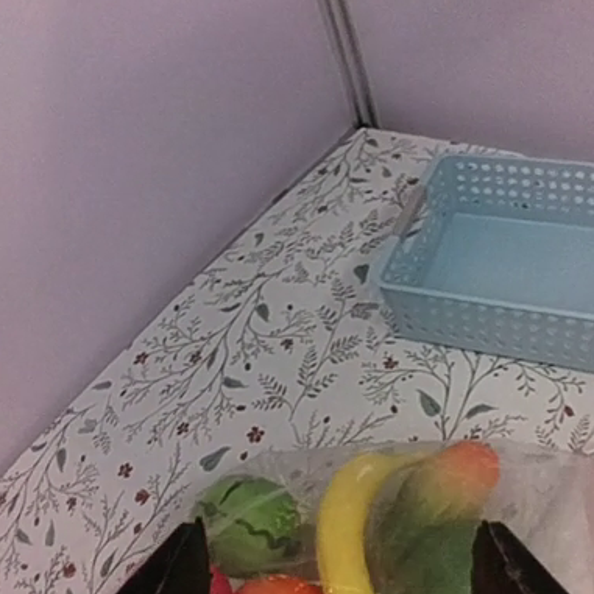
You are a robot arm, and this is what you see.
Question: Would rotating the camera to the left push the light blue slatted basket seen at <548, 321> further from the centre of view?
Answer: Yes.

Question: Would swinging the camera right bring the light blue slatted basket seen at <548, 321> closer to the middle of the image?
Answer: Yes.

